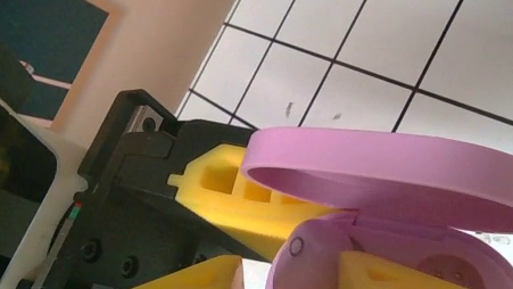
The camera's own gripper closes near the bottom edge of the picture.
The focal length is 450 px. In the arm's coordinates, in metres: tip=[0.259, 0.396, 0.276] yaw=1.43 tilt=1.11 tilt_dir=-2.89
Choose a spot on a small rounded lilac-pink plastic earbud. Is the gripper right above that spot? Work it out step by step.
Small rounded lilac-pink plastic earbud: at (305, 266)
Where the gripper would land: (314, 281)
Offset right in the picture: about -0.003 m
Offset up in the picture: about 0.004 m
Picture right, in the arm's axes = (cos(yaw), sin(yaw)) = (cos(1.43), sin(1.43)) = (0.140, 0.990)
Picture up, in the arm's axes = (-sin(yaw), cos(yaw)) = (-0.990, 0.140)
Move = offset right * picture right + offset up * picture up = -0.003 * (0.140, 0.990) + 0.004 * (-0.990, 0.140) = (-0.004, -0.002) m
Target = tip + move = (0.259, 0.396) + (-0.004, -0.002) = (0.255, 0.394) m
Distance to move = sqrt((-0.004)^2 + (-0.002)^2) = 0.004 m
Lined up (within 0.02 m)? 0.004 < 0.02, so yes
